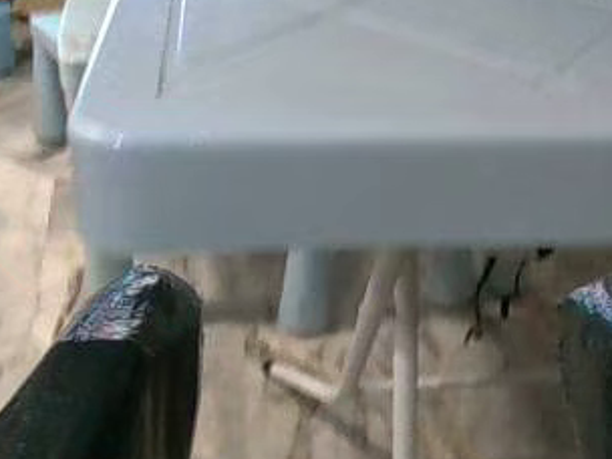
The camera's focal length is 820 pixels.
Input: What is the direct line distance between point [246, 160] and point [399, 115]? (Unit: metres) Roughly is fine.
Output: about 0.05 metres
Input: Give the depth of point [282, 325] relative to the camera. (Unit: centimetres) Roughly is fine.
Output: about 129 centimetres
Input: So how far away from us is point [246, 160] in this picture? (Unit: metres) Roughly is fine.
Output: about 0.23 metres
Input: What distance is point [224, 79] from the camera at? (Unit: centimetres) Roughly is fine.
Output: about 27 centimetres
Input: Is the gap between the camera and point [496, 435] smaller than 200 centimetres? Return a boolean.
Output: true
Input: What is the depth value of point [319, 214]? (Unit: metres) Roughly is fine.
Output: about 0.24 metres
